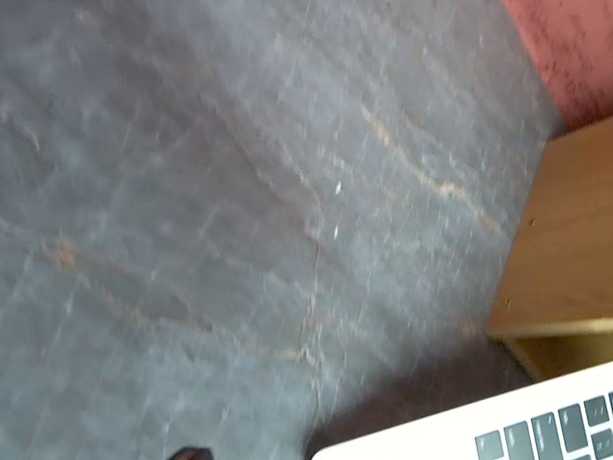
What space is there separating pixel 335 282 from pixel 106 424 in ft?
0.430

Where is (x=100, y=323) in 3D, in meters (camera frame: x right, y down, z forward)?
(-0.084, 0.037, 0.230)

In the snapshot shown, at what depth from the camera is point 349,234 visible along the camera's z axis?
0.309 meters

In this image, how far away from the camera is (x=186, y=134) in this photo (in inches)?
10.46

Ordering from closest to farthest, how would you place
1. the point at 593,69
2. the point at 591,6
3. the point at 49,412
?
the point at 49,412 → the point at 591,6 → the point at 593,69

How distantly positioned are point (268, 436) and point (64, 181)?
0.494ft

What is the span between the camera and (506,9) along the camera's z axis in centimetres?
49.7

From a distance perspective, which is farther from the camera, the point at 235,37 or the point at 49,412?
the point at 235,37

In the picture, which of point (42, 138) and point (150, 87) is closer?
point (42, 138)

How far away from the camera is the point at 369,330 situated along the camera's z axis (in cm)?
30.4

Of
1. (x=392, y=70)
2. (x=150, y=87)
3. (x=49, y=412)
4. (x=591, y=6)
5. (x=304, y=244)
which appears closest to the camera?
(x=49, y=412)

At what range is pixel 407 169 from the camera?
0.352 m

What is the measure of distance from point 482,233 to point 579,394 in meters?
0.166

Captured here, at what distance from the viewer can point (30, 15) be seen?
0.785 feet

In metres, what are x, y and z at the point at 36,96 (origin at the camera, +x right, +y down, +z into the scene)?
(-0.112, -0.055, 0.234)

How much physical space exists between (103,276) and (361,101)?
0.197 metres

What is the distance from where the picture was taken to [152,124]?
0.844 ft

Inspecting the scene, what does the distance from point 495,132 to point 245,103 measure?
27.1 cm

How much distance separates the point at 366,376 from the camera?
0.970ft

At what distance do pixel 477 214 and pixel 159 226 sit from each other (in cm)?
26.5

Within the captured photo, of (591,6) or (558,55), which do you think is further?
(558,55)

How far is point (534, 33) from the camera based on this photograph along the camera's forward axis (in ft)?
1.718

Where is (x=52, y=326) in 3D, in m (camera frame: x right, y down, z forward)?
(-0.098, 0.036, 0.222)
